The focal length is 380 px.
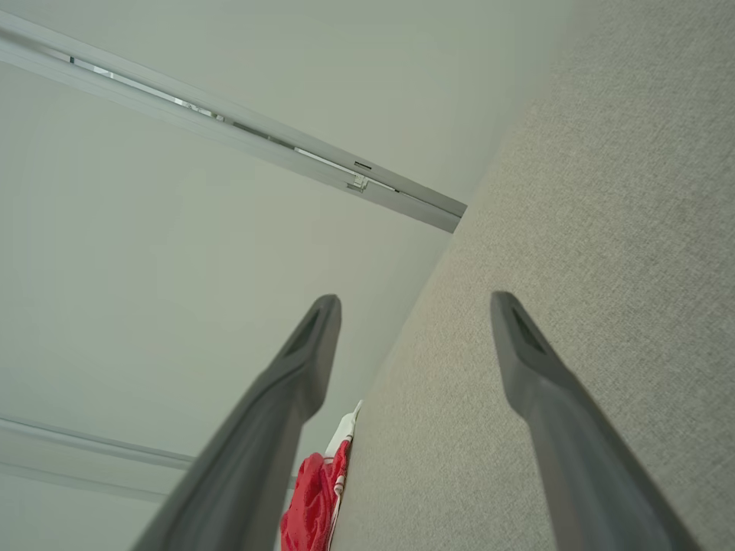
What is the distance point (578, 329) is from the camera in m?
0.21

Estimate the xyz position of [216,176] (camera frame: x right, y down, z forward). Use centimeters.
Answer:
(-28.4, -18.8, 74.2)

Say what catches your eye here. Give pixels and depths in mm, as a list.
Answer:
- garment (315,497): 547 mm

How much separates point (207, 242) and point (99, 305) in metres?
0.30

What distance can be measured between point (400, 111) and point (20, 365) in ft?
3.54

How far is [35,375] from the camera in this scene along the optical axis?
979 millimetres

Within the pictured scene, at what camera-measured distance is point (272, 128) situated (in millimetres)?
700

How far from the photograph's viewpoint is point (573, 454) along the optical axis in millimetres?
63

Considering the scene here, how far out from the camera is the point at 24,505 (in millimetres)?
1130

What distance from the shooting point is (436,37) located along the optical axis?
0.62 meters

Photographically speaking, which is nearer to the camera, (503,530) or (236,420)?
(236,420)

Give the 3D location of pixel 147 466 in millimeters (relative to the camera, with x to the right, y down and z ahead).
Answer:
(-613, 535, 1099)

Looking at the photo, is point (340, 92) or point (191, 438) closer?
point (340, 92)

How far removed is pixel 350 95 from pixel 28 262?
2.477ft

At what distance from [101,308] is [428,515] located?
0.88 meters

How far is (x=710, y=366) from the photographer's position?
14.0 centimetres

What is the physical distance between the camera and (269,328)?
906mm

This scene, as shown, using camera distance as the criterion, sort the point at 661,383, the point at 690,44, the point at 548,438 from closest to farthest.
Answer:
1. the point at 548,438
2. the point at 661,383
3. the point at 690,44
